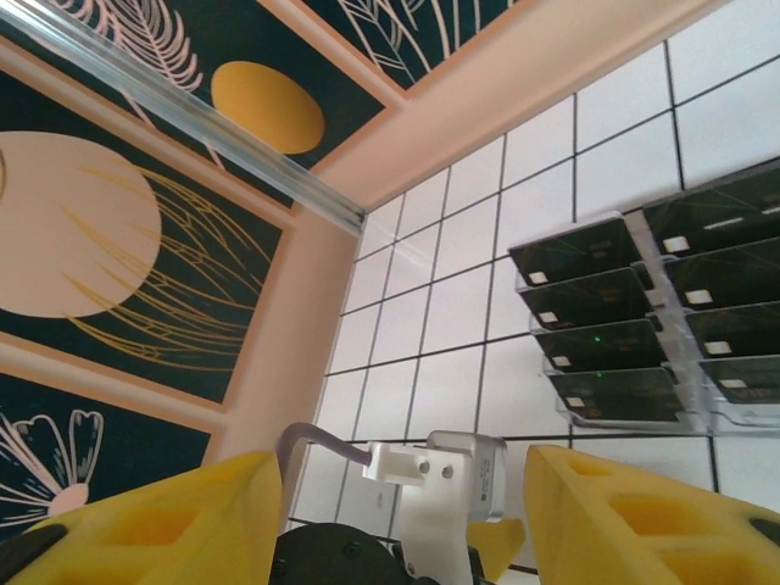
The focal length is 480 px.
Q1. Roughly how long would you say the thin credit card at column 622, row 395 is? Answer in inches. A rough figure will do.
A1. Roughly 3 inches.

